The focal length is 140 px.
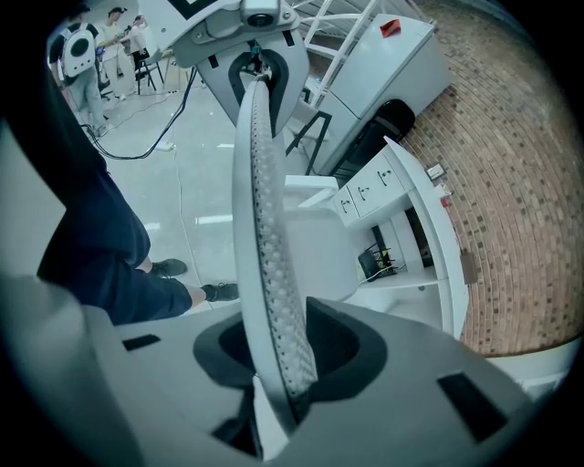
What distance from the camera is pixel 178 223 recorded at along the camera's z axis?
2.402 ft

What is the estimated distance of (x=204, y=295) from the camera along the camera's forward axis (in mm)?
540

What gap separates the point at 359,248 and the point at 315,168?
888 millimetres

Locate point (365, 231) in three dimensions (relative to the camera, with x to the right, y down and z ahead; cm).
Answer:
(76.9, -0.5, 131.3)

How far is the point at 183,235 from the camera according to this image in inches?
28.55

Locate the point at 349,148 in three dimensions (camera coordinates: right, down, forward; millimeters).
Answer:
(481, -682, 968)

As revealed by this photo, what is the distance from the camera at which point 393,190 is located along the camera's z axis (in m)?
0.678

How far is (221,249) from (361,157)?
1.291 m

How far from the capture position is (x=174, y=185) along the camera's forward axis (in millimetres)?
795

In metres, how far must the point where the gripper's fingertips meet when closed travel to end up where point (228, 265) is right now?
0.774

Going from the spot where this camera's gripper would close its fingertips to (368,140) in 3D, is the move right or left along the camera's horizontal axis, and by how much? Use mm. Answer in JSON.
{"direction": "right", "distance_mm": 601}

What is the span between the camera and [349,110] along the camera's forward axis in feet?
2.495

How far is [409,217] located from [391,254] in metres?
0.394

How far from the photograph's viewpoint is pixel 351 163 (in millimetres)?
1071

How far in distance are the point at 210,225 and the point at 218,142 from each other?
32.73 inches

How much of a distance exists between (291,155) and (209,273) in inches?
50.67

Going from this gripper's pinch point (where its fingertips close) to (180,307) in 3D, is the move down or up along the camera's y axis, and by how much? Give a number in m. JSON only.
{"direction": "down", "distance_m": 0.193}

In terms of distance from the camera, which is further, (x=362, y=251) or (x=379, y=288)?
(x=362, y=251)

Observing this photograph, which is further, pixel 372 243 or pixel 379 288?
pixel 372 243

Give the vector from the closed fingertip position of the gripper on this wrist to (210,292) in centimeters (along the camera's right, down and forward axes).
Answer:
(-39.1, 24.8, 48.4)

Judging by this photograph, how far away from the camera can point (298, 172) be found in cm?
125.0

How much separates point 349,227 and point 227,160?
46.06 inches

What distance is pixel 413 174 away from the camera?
58.5 centimetres

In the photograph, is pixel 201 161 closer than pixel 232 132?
Yes

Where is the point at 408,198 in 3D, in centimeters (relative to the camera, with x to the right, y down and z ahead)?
(74.4, -21.1, 70.1)

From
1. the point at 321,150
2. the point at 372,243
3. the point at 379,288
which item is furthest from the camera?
the point at 372,243

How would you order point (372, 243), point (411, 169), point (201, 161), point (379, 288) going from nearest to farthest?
1. point (411, 169)
2. point (379, 288)
3. point (201, 161)
4. point (372, 243)
